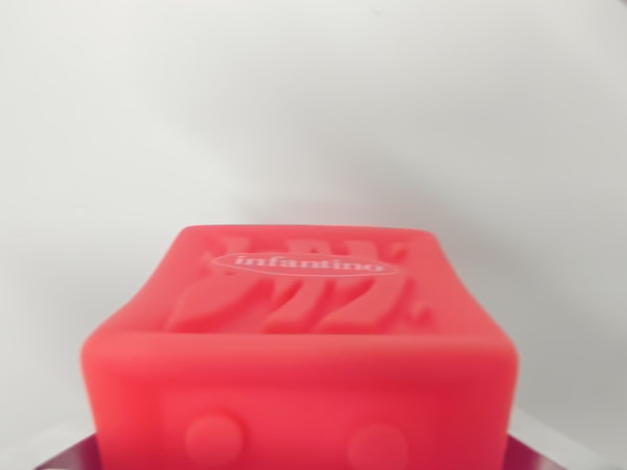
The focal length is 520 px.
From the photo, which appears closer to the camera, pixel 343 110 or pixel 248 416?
pixel 248 416

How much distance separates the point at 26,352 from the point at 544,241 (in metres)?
0.167

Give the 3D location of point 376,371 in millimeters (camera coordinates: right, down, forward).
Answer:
(8, 18, 70)

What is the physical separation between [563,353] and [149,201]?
0.138m

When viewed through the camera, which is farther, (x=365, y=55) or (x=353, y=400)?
(x=365, y=55)

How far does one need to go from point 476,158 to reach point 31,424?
168mm

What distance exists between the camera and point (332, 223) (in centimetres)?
15.7

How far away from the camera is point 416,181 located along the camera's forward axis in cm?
15.4

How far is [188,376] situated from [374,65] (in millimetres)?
105

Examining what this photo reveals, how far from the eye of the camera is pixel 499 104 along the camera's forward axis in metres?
0.148

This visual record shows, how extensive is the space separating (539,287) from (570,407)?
0.045 meters

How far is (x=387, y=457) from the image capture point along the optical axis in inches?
2.88

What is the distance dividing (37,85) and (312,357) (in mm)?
124

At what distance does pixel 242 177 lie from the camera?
0.505 feet

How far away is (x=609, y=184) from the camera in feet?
0.503

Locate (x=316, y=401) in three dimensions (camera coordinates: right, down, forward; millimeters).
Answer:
(0, 22, 71)

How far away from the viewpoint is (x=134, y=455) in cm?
7.5

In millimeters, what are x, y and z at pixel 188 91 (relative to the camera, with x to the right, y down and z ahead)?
(-35, -40, 147)

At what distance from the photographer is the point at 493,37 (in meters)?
0.143

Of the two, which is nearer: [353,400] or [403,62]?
[353,400]

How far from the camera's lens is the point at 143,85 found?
0.482ft
